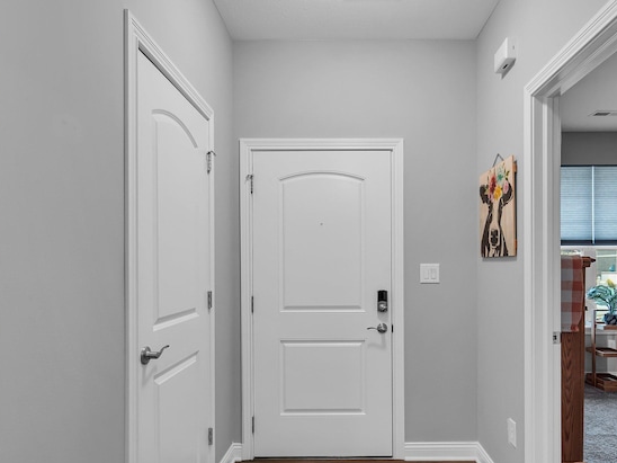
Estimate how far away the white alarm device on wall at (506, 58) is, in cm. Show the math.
Edges: (513, 41), (495, 73)
Physical span: about 18.8 cm
Span in pixels = sqrt((513 - 495)^2 + (73 - 41)^2) = 37 px
Focal length: about 480 px
Distance = focal length * physical span / span in pixels = 480 * 18.8 / 37 = 243.9 cm
